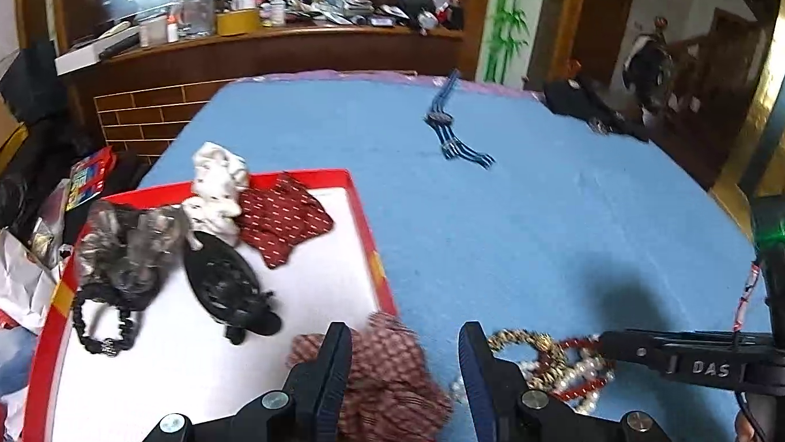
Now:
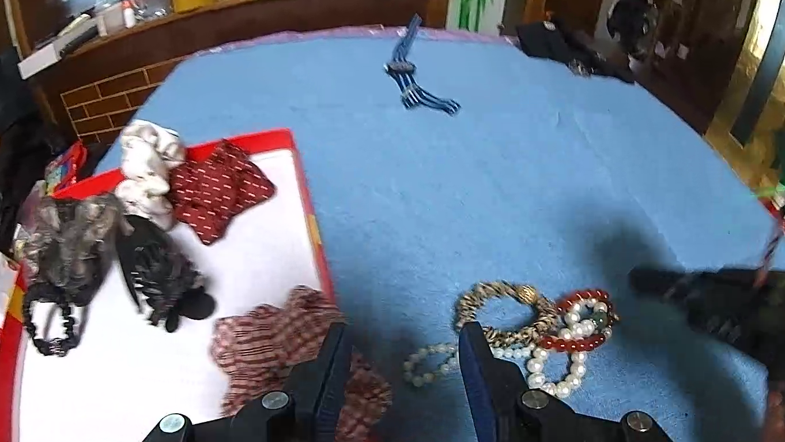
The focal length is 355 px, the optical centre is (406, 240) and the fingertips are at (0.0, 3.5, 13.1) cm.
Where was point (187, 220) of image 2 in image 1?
[255, 243]
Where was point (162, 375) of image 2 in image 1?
[226, 383]
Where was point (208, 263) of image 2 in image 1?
[275, 286]
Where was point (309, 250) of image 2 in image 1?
[368, 283]
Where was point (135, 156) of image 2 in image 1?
[212, 178]
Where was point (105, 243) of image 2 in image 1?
[170, 254]
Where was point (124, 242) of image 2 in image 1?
[193, 256]
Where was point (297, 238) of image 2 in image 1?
[356, 271]
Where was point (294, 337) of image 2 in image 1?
[382, 354]
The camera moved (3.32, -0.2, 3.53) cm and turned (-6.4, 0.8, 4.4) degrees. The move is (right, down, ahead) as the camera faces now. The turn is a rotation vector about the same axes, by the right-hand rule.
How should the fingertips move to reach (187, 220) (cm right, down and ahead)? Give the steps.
In image 1: (255, 243)
Lens distortion: too large to triangulate
Depth ≈ 20.6 cm
Right of the camera ≈ -14.8 cm
Down from the camera ≈ -1.4 cm
From the fingertips = (right, down, depth) − fingertips = (-14.8, -1.4, 20.6) − (0.0, 3.5, 13.1) = (-14.8, -4.9, 7.5) cm
Would the fingertips close on that exact spot? no
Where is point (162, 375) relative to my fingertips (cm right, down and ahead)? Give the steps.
In image 1: (226, 383)
Lens distortion: too large to triangulate
Depth ≈ 15.8 cm
Right of the camera ≈ -14.1 cm
Down from the camera ≈ 7.8 cm
From the fingertips = (right, down, depth) − fingertips = (-14.1, 7.8, 15.8) − (0.0, 3.5, 13.1) = (-14.1, 4.3, 2.7) cm
Would the fingertips close on that exact spot? no
